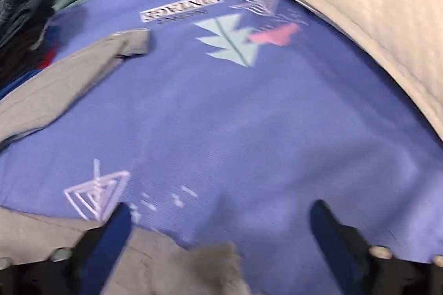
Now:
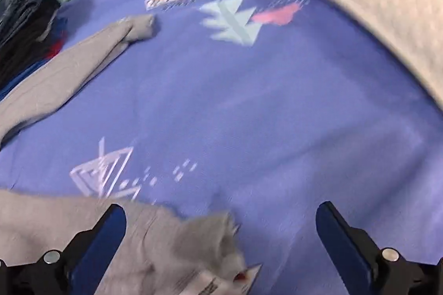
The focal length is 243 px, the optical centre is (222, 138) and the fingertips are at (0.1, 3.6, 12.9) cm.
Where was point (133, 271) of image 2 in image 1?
out of view
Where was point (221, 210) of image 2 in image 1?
[223, 240]
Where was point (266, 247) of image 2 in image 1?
[271, 276]
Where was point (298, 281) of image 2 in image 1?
out of view
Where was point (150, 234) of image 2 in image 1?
[153, 262]
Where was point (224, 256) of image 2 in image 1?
[230, 286]
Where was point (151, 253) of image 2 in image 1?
[156, 283]
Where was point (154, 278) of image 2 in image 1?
out of view
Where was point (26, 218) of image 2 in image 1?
[19, 237]
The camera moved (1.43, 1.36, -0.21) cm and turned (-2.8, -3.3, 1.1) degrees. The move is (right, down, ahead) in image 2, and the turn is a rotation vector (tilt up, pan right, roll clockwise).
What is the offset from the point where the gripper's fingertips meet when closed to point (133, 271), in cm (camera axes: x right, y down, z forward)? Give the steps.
In image 1: out of view, so can't triangulate
Estimated depth: about 16.5 cm
Right of the camera: about -7.2 cm
Down from the camera: about 10.7 cm
Offset = (right, down, depth) - fingertips = (-7.2, 10.7, 16.5) - (0.1, 3.6, 12.9) = (-7.3, 7.1, 3.6) cm
Between the fingers? no
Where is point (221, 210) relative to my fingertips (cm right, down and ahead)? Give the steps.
In image 1: (223, 240)
Lens distortion: small
With the camera's turn undone = (223, 240) rotated by (2.8, 3.3, -1.1) degrees = (239, 226)
Parallax in x = 239 - 221 = 18 px
Pixels from centre = 239 - 222 = 17 px
Depth = (focal length * move right - pixels from centre * move ahead) / parallax = (243 * 1.43 - 17 * (-0.21)) / 18 = (347.49 - (-3.57)) / 18 = 351.06 / 18 = 19.5 cm
Right of the camera = (x - centre x) * depth / focal length = (221 - 222) * 19.5 / 243 = -0.1 cm
Down from the camera = (y - centre y) * depth / focal length = (210 - 138) * 19.5 / 243 = 5.8 cm
Offset = (right, down, depth) - fingertips = (-0.1, 5.8, 19.5) - (0.1, 3.6, 12.9) = (-0.2, 2.2, 6.6) cm
Between the fingers? no
